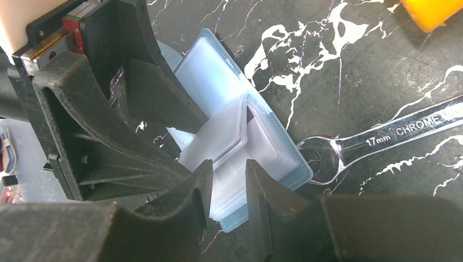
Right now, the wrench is 3 inches from the gripper tips.
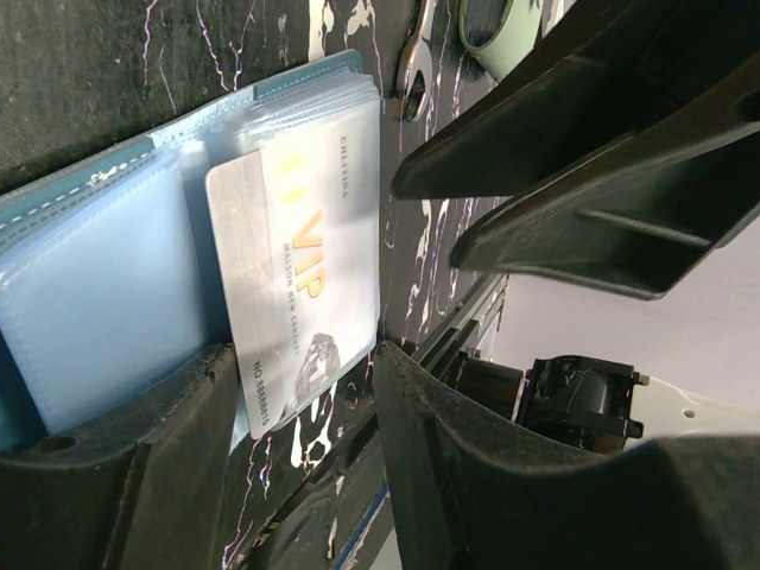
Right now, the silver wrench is 6 inches from the gripper tips.
